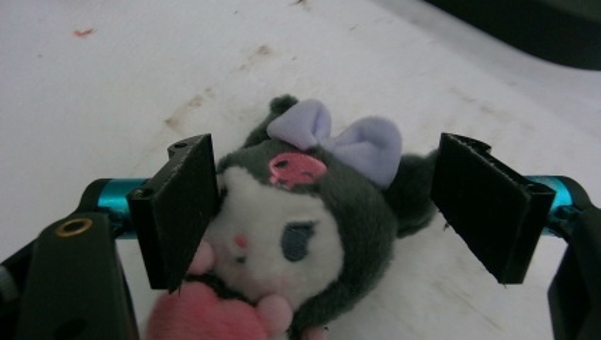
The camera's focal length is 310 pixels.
Looking at the surface at (547, 88) and the plush toy at (312, 218), the camera sits closer to the plush toy at (312, 218).
From the look of it, the surface at (526, 284) is 12.9 cm from the camera.
From where the picture was taken, the surface at (359, 91) is about 17.3 cm away.
